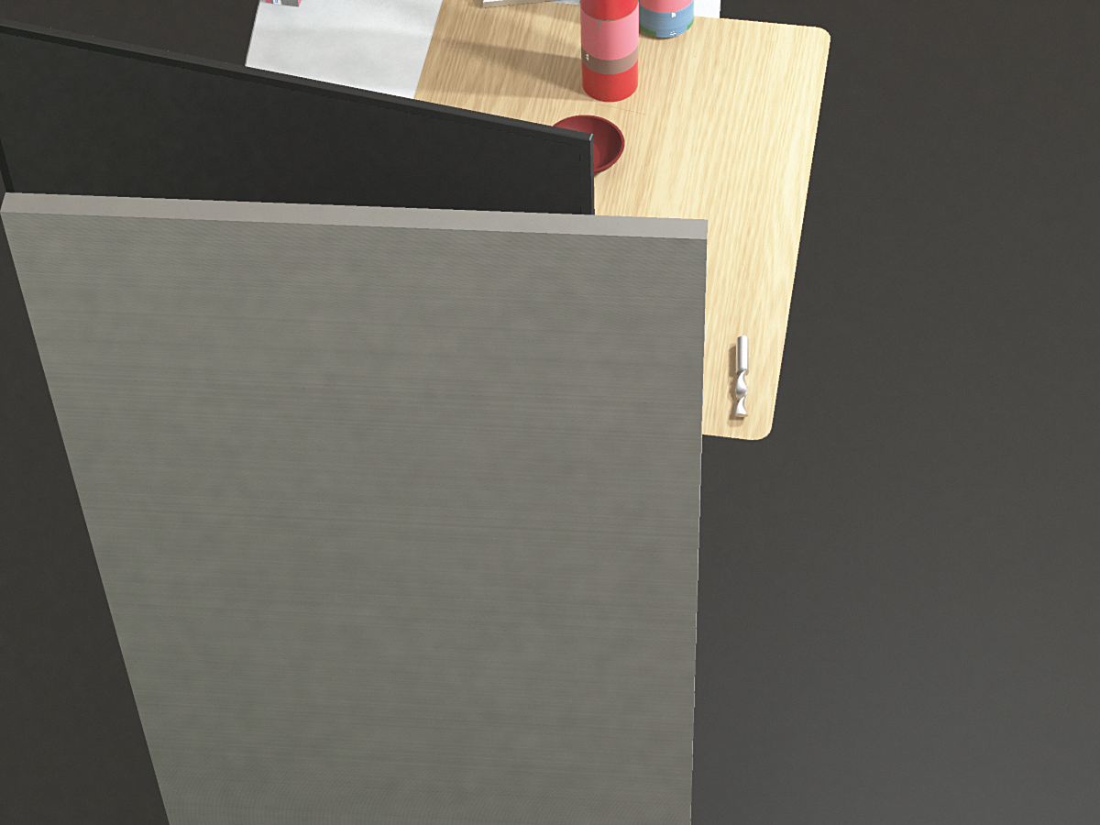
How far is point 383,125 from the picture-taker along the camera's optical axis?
205.9 cm

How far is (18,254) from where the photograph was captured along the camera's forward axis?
1.956m

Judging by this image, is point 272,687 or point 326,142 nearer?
point 326,142

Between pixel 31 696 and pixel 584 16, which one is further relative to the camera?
pixel 31 696

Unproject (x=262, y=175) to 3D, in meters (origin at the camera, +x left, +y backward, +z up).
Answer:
(0.240, -2.151, 0.198)

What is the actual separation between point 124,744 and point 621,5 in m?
1.112

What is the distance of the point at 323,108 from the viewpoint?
206.6 centimetres

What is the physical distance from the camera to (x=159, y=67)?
2.086 meters

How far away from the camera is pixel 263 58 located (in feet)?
9.121

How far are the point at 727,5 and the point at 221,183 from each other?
1869 millimetres

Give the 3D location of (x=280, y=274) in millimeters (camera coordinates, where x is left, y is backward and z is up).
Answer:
(204, -1950, 104)

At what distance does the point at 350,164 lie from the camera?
2107 mm

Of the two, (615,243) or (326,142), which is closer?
(615,243)

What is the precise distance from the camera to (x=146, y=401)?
2.083 metres

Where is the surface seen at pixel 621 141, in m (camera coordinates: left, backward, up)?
(-0.073, -2.654, 0.279)

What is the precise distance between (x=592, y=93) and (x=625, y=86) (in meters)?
0.036

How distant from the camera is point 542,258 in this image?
1914 mm

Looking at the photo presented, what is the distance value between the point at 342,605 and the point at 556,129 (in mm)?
514

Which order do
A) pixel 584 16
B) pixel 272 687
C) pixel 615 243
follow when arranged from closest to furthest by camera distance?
pixel 615 243, pixel 272 687, pixel 584 16

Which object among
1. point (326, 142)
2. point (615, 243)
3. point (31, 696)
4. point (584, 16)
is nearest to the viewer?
point (615, 243)

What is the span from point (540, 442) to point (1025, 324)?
1.555 meters

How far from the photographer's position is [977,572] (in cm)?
322.8

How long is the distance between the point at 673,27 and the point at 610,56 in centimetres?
12.5
